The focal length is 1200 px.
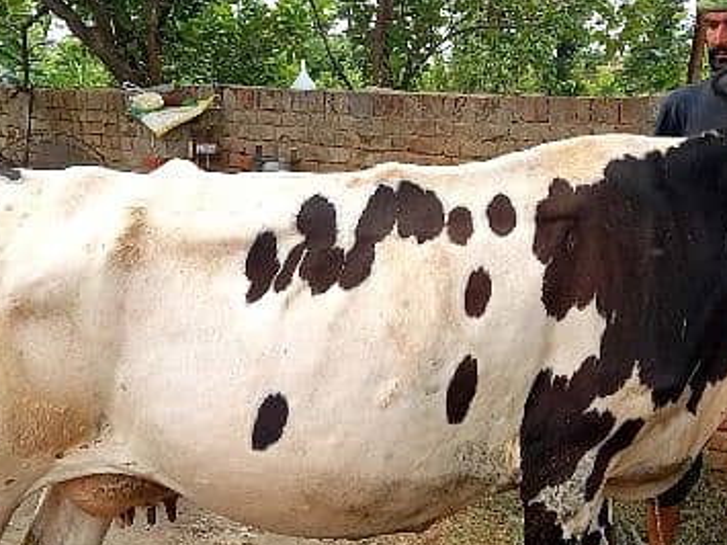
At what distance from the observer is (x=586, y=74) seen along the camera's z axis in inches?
428

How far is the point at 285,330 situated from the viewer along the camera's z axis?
2.97 meters

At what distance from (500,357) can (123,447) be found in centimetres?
104

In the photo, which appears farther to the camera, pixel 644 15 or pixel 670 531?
pixel 644 15

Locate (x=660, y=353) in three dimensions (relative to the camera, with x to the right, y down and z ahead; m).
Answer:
(0.73, 0.20, 2.91)

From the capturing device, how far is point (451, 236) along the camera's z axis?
298 cm

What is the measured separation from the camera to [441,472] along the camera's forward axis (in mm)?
2966

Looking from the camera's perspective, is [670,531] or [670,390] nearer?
[670,390]

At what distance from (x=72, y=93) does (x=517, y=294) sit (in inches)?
278

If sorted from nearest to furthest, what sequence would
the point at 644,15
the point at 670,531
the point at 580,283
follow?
the point at 580,283 → the point at 670,531 → the point at 644,15

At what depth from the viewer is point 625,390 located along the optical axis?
289 cm

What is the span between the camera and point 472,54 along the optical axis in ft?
31.2

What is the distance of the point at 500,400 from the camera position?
291 centimetres

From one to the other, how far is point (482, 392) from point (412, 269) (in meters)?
0.35

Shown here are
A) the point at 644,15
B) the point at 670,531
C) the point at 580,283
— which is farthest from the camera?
the point at 644,15

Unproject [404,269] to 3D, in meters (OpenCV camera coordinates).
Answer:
(0.10, -0.01, 2.95)

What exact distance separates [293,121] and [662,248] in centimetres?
451

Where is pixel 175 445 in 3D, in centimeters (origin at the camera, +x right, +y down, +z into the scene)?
(-48, 44, 307)

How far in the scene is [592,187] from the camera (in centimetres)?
299

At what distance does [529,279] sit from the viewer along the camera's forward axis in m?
2.90

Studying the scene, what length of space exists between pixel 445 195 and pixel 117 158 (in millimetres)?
6192

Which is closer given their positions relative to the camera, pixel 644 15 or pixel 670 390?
pixel 670 390

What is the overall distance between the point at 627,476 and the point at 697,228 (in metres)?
0.70
